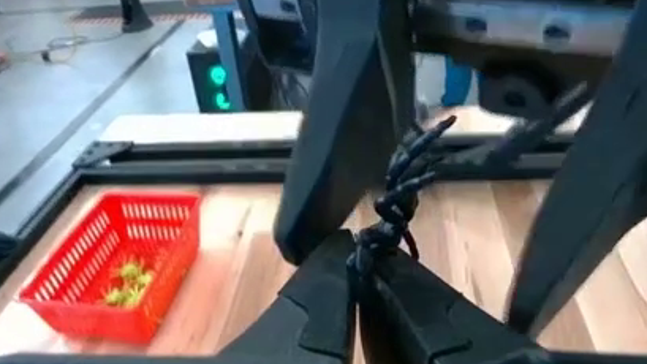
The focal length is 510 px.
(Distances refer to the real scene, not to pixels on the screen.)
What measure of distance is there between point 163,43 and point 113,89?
31.77 inches

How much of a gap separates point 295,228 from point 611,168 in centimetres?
5.5

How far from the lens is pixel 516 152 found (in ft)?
1.843

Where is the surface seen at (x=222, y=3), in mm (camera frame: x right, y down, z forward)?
(-311, -544, 1543)

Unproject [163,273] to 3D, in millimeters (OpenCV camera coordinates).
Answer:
(-139, 79, 443)

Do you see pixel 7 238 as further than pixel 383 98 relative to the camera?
Yes

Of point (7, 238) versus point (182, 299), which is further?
point (7, 238)

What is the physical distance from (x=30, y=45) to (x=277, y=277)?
14.364ft

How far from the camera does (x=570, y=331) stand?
1.346 ft

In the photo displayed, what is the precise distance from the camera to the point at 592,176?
8.3cm

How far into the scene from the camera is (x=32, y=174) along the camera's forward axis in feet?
7.835

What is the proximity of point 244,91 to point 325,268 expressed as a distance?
5.756 ft

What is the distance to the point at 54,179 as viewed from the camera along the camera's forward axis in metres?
2.329

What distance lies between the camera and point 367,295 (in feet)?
0.289

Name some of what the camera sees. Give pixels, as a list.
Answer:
- black spider-like decoration [408, 182]

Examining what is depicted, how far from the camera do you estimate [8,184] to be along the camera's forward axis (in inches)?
91.44

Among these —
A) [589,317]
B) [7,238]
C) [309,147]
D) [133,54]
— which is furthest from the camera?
[133,54]

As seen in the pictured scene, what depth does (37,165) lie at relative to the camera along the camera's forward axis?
2459 mm
